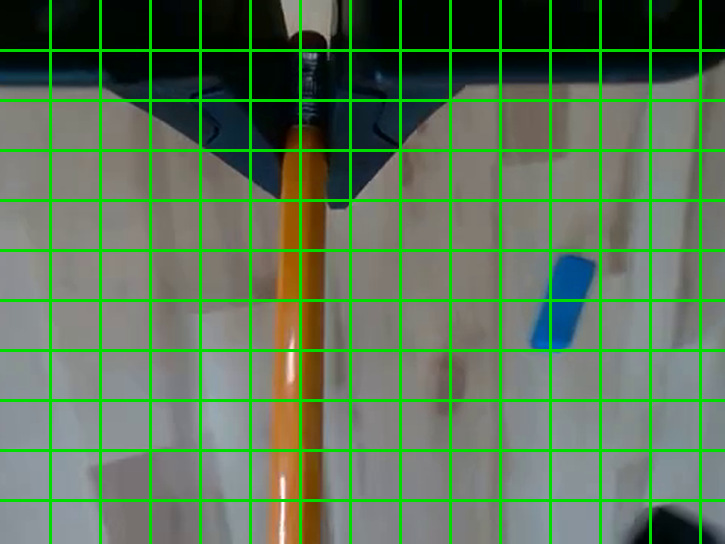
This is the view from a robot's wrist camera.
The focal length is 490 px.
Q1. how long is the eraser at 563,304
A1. 4.9 cm.

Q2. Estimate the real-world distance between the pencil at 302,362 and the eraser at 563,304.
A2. 19.9 cm.

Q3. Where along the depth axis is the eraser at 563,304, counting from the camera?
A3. 23.9 cm.

